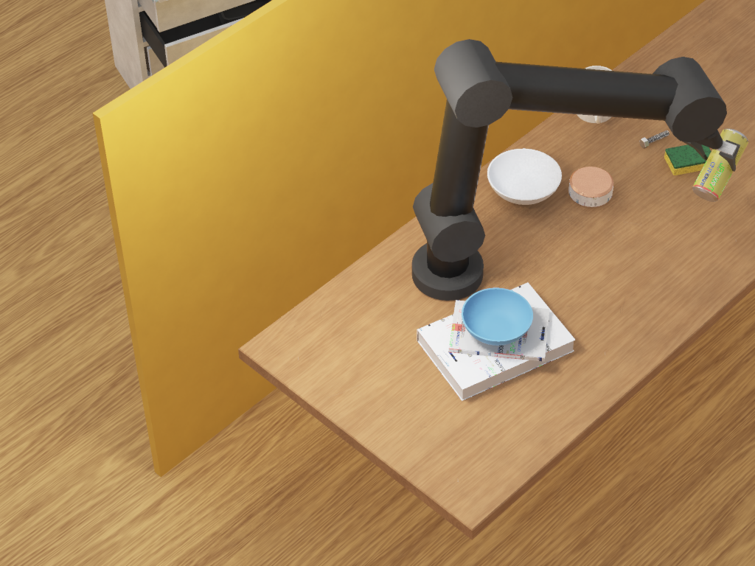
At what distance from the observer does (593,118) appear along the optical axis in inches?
142.15

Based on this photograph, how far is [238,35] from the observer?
325.2cm

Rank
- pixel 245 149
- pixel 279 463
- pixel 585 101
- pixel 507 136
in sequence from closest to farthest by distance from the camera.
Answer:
pixel 585 101 → pixel 245 149 → pixel 279 463 → pixel 507 136

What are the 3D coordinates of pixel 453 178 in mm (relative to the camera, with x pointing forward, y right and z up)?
(3110, 133, 181)

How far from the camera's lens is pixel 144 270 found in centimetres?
341.9

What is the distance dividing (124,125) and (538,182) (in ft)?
2.761

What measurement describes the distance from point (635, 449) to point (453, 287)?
829 millimetres

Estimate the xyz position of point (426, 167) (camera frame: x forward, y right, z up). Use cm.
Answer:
(399.8, 11.0, 25.8)

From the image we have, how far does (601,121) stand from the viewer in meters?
3.619

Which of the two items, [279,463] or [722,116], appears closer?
[722,116]

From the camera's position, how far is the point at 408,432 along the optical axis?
10.143ft

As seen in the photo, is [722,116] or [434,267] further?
[434,267]

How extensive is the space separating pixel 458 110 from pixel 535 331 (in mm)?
460

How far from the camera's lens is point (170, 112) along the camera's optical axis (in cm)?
322.5

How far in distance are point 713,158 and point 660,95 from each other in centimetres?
33.3

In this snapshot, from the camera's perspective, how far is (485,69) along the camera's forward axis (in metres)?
2.954

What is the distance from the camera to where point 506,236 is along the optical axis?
134.18 inches
